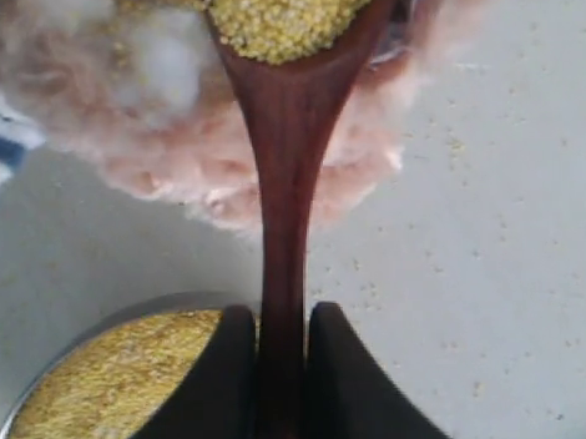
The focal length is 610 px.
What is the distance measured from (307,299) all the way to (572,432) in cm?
15.2

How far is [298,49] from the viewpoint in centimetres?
10.1

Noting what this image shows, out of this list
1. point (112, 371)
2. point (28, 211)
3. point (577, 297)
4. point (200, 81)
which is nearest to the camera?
point (200, 81)

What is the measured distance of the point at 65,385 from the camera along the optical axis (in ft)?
0.736

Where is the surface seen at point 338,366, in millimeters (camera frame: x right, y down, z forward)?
(7, 22, 96)

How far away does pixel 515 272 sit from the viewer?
30.7cm

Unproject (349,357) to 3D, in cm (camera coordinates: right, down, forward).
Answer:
(0.9, 2.2, 9.9)

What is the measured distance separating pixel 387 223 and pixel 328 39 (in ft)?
0.663

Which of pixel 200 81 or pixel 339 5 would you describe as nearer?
pixel 339 5

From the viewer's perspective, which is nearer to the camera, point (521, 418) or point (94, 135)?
point (94, 135)

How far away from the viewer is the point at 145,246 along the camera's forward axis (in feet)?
0.935

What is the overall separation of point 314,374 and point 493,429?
244 millimetres

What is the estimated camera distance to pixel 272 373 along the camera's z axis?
0.346ft

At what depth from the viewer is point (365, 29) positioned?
3.99 inches

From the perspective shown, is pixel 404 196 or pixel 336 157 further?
pixel 404 196

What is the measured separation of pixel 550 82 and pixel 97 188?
220 mm

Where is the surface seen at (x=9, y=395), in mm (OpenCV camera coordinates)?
(-130, 80, 284)

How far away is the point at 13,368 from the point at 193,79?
215mm

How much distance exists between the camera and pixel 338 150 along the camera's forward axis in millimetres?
148

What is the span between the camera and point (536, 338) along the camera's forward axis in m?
0.311

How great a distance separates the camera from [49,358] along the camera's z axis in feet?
0.934

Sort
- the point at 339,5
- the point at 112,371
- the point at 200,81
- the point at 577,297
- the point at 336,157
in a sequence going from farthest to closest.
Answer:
1. the point at 577,297
2. the point at 112,371
3. the point at 336,157
4. the point at 200,81
5. the point at 339,5

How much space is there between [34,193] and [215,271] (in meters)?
0.089
